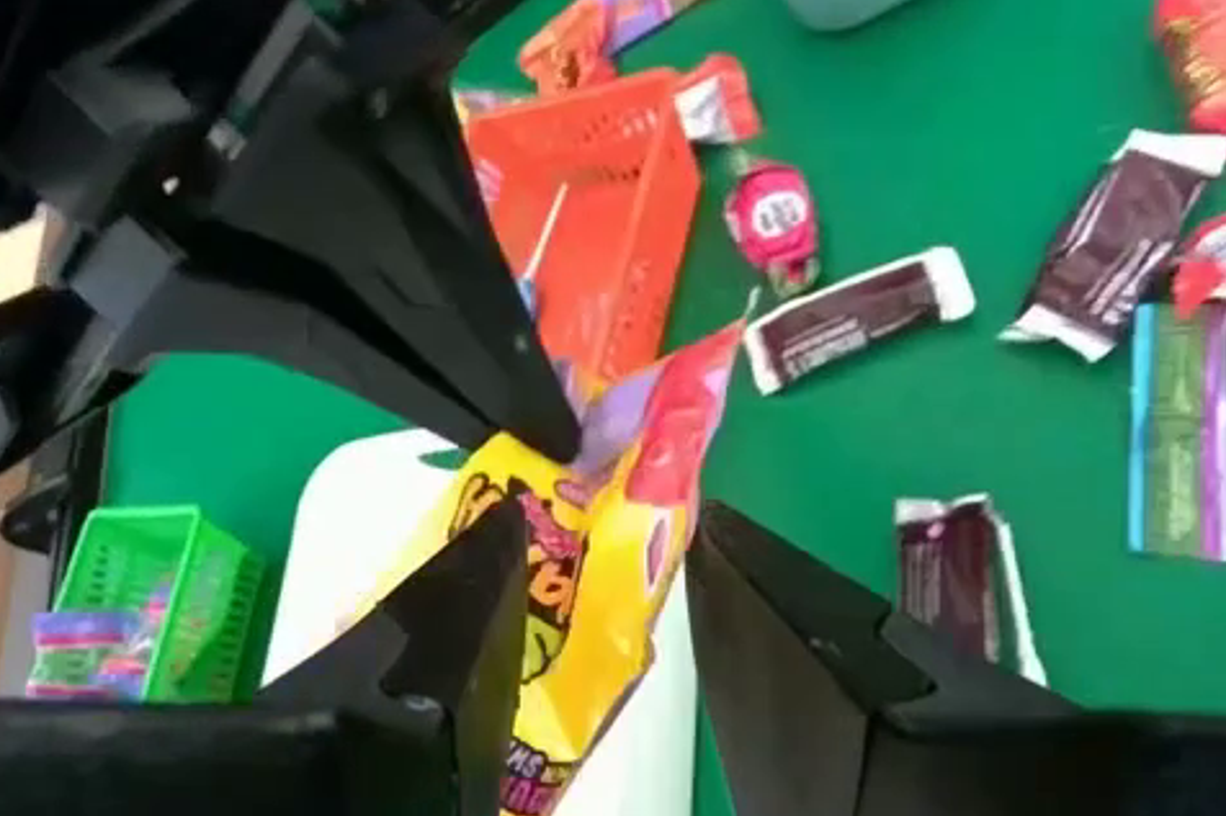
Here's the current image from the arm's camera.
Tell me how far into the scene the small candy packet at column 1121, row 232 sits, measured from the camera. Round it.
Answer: 25 centimeters.
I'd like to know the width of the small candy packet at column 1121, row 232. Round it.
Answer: 3 centimeters.
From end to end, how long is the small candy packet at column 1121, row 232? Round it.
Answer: 7 centimeters.
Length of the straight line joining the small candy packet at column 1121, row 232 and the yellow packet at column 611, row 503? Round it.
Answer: 22 centimeters.
